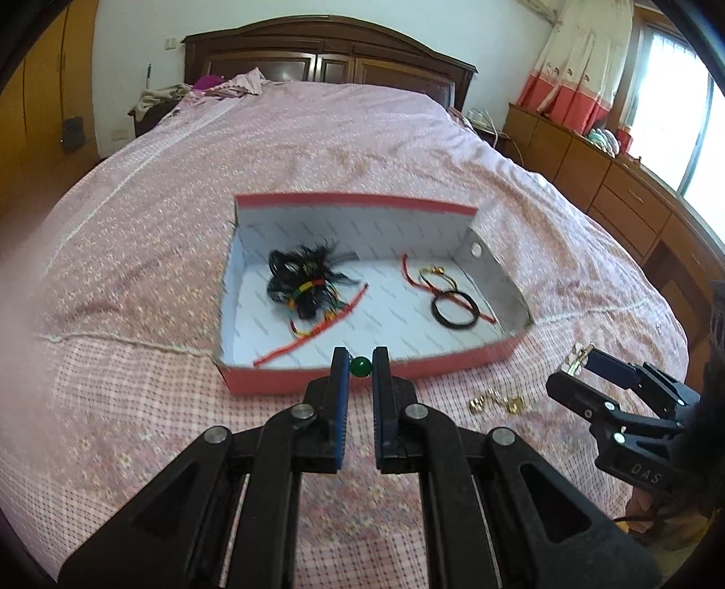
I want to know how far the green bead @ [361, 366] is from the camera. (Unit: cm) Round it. approx. 12 cm
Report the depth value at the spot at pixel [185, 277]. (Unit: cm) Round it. approx. 26 cm
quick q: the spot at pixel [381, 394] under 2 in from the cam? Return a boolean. false
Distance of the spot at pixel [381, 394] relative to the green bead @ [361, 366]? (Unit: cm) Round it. approx. 4 cm
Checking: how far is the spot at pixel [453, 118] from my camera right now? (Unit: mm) approx. 1541 mm
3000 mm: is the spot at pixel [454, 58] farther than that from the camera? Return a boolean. false
